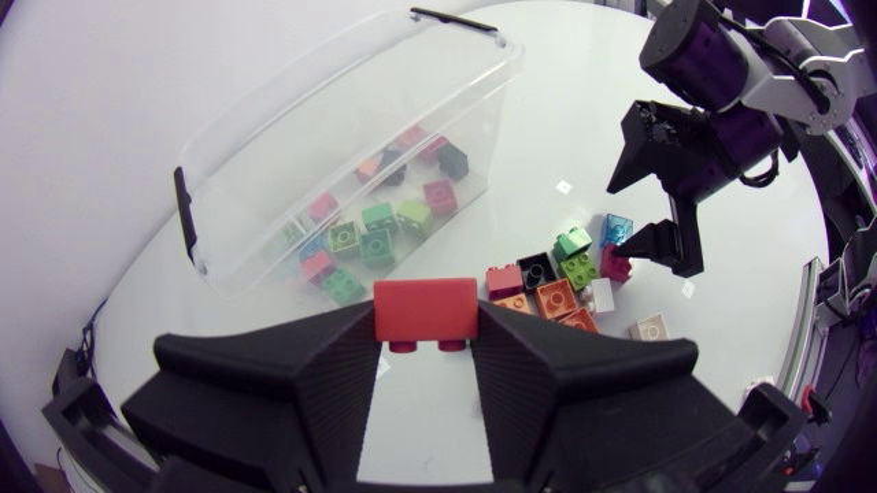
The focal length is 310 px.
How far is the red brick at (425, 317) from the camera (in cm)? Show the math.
True size ~ 2.0 cm
Endpoints: (424, 280), (426, 342)
Apparent size = sqrt((426 - 424)**2 + (342 - 280)**2) = 62 px
Distance = focal length * true size / apparent size = 310 * 2.0 / 62 = 10.0 cm
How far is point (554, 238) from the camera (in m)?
0.310
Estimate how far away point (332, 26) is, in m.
0.477
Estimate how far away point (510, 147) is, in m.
0.382
